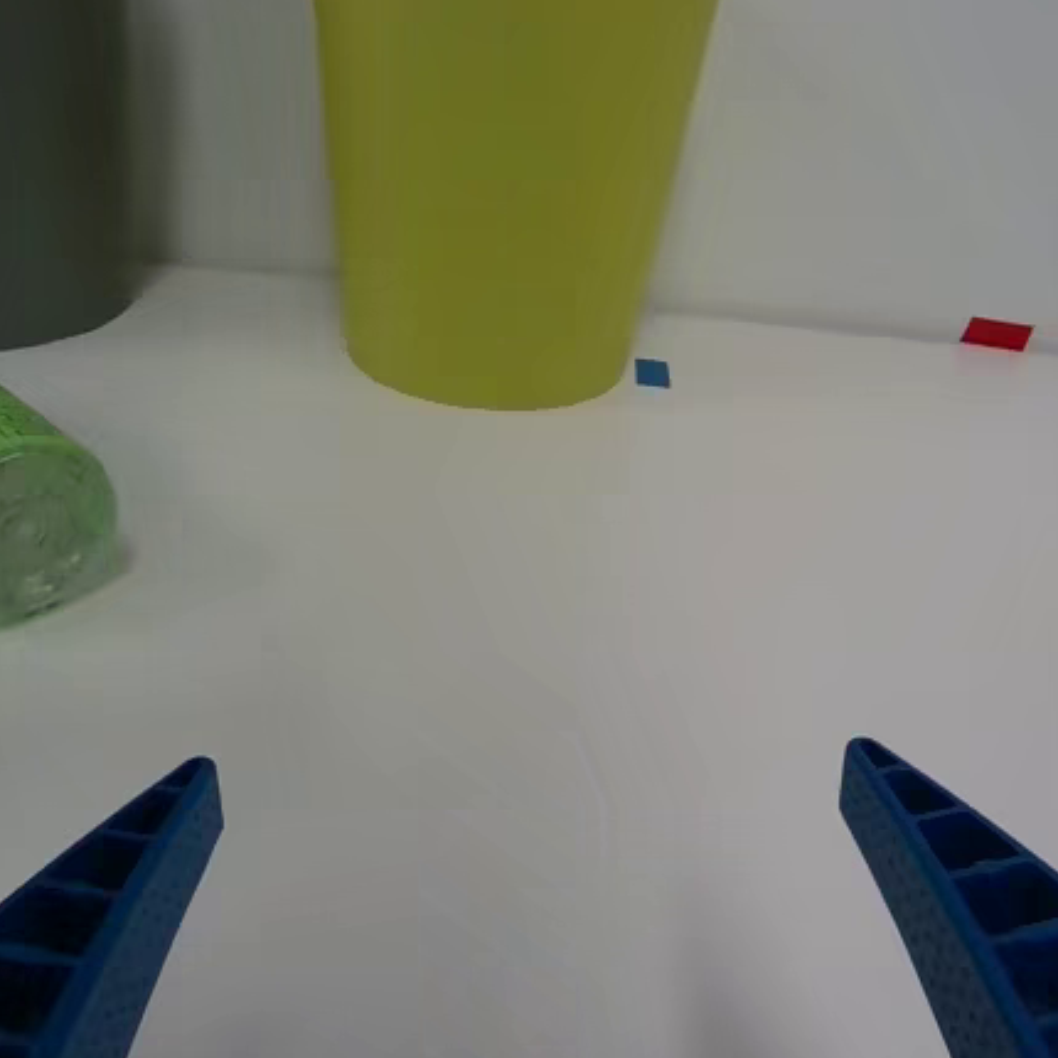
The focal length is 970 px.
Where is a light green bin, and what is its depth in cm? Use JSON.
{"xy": [505, 114], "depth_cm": 40.3}
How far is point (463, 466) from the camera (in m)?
0.433
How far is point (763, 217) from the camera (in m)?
0.609
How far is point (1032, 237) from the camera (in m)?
0.612
